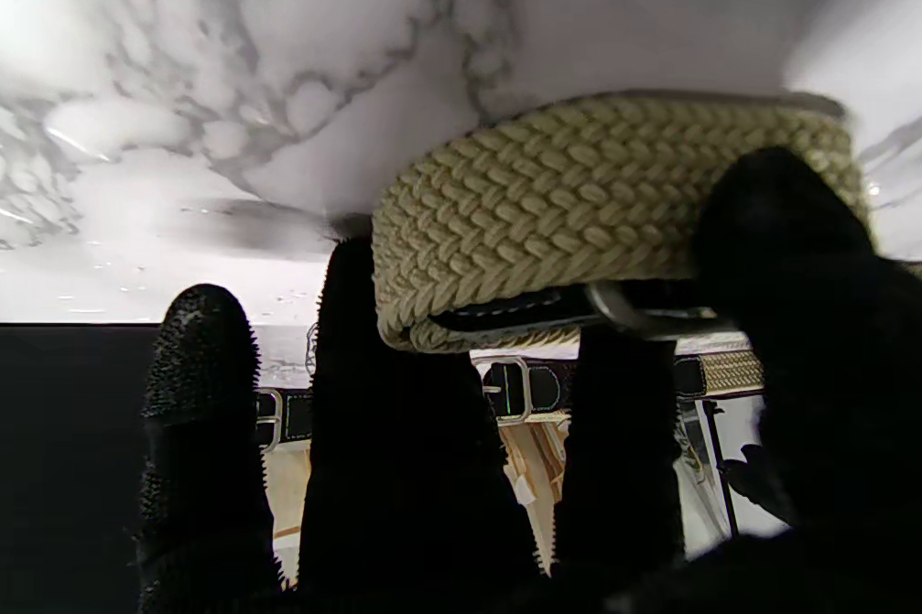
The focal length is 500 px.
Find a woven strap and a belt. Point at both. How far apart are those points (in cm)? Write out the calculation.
Woven strap: at (553, 200), depth ≈ 8.4 cm
Belt: at (525, 382), depth ≈ 31.9 cm
Gap across the image ≈ 7.6 cm
Depth gap = 31.9 - 8.4 = 23.5 cm
Distance = sqrt(gap across the image^2 + depth gap^2) = sqrt(7.6^2 + 23.5^2) = 24.7 cm
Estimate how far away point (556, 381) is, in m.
0.339
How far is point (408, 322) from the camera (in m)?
0.093
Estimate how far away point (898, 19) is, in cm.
7.9
